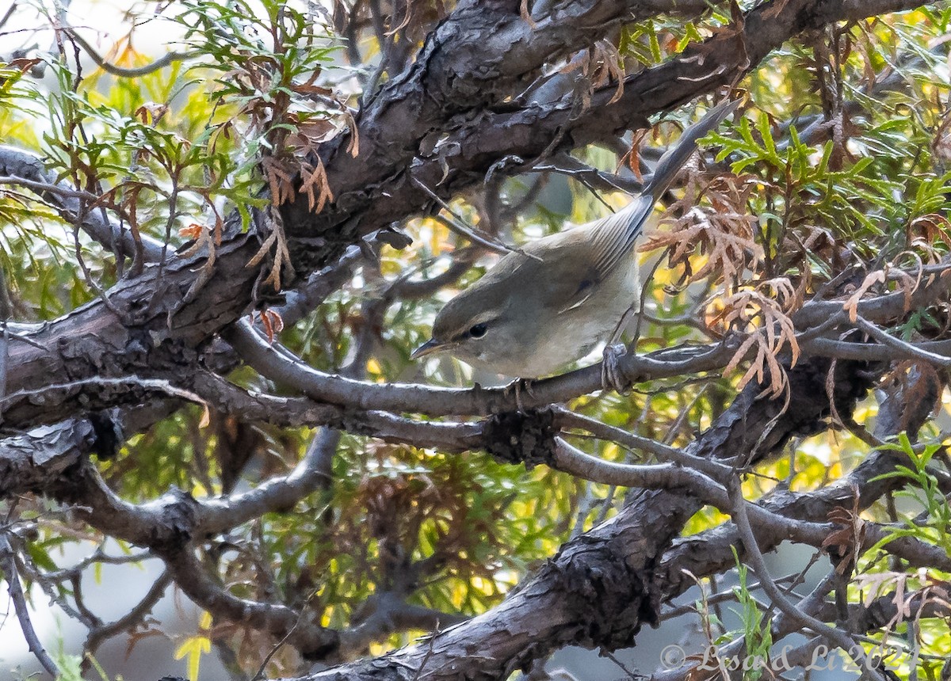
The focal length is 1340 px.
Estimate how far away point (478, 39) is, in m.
0.344
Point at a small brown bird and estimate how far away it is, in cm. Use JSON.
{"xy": [558, 287], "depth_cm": 47.7}
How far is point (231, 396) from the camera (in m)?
0.383
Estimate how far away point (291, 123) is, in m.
0.345
